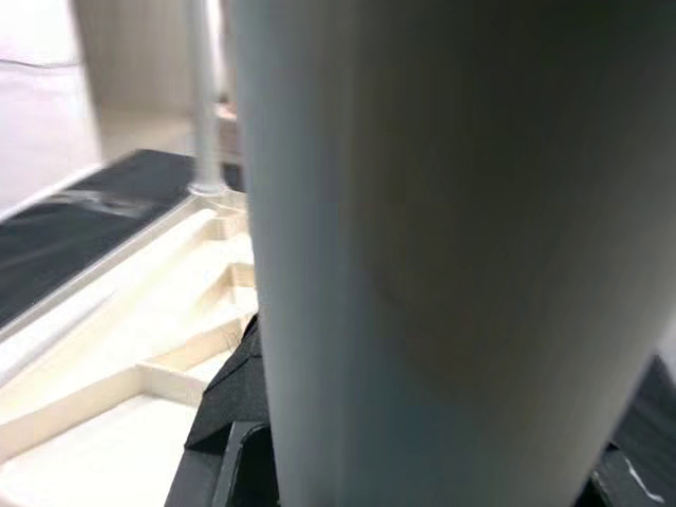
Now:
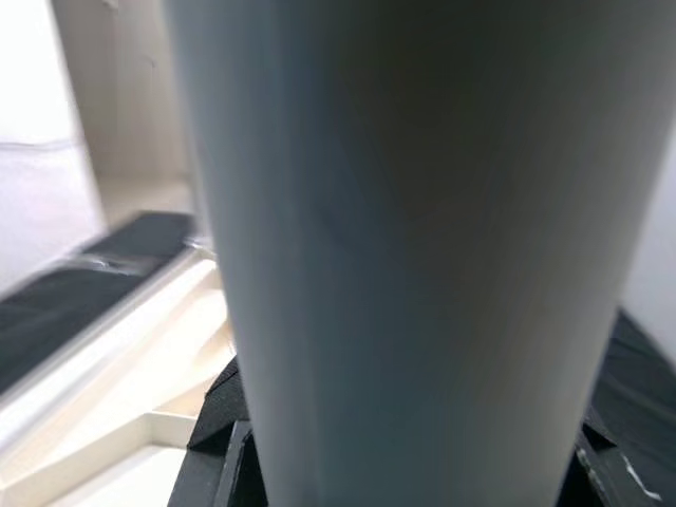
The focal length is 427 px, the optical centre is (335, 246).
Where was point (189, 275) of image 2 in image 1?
[188, 223]
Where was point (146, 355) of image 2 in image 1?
[140, 302]
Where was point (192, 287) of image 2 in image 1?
[191, 236]
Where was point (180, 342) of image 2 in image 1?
[175, 292]
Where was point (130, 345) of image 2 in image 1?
[125, 291]
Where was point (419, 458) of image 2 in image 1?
out of view
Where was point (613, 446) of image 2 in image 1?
on the gripper
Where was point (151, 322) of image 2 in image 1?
[147, 269]
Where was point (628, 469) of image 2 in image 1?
on the gripper
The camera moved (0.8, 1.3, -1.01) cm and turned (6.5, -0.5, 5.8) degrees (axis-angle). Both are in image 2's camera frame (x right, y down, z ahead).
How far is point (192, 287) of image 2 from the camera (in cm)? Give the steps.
Same point in image 1: (191, 236)
Lens distortion: small
Without the rotation = (191, 236) rotated by (-6.5, 0.5, -5.8) degrees = (197, 299)
Shift in y = 299 - 287 = 12 px
Pixels from centre = 299 - 246 = 53 px
Depth = (focal length · move down - pixels from centre · move ahead) / shift = (427 · 1.3 - 53 · (-1.01)) / 12 = (555.1 - (-53.53)) / 12 = 608.63 / 12 = 50.7 cm
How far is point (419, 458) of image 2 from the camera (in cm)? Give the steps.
Same point in image 1: out of view, so can't triangulate
Estimated depth ≈ 5.5 cm
